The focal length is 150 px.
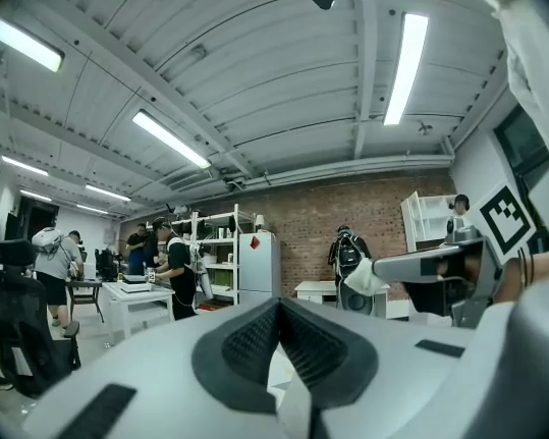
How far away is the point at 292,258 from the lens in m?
2.569

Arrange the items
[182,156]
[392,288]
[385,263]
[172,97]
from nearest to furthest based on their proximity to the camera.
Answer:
[385,263] → [172,97] → [392,288] → [182,156]

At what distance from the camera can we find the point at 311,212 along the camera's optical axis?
262.5 centimetres

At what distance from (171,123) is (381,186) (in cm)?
335.4

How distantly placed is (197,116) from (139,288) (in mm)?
2011

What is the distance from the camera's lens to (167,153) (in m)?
2.241

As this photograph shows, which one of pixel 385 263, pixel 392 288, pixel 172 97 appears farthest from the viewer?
pixel 392 288

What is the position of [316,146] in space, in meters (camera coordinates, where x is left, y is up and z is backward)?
(-0.685, 1.208, -2.338)

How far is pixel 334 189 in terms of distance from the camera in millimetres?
2560

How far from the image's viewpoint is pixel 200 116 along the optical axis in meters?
1.588

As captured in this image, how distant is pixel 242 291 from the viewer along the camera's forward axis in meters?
2.095

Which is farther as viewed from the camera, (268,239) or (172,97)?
(268,239)

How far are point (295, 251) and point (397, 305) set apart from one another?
1.846 metres

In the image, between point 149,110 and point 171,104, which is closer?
point 171,104

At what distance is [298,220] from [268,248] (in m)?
0.847

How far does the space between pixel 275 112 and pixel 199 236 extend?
101.44 inches

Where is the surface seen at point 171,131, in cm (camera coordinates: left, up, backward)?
(118.0, 101.2, -143.0)

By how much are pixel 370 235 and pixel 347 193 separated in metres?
0.805

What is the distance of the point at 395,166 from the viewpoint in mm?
2048

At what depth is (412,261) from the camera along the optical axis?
0.430 feet

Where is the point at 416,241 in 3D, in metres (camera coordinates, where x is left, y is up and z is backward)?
(-1.976, -0.309, -1.685)

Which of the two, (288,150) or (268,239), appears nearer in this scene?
(268,239)

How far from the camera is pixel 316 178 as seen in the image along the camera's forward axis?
2613 millimetres
